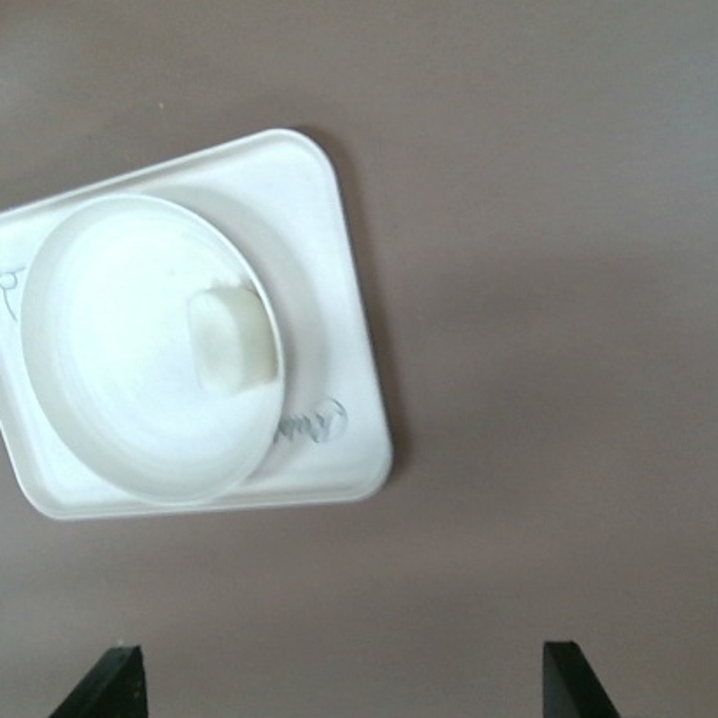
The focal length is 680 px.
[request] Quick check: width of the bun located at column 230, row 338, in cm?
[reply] Width-wise, the bun located at column 230, row 338 comes in at 5 centimeters.
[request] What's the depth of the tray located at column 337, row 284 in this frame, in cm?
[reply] Relative to the camera, the tray located at column 337, row 284 sits at a depth of 39 centimeters.
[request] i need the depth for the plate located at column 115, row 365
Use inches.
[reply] From where the picture was taken, the plate located at column 115, row 365 is about 18 inches away.
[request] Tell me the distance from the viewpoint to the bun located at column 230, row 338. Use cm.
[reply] From where the picture was taken, the bun located at column 230, row 338 is about 42 centimeters away.
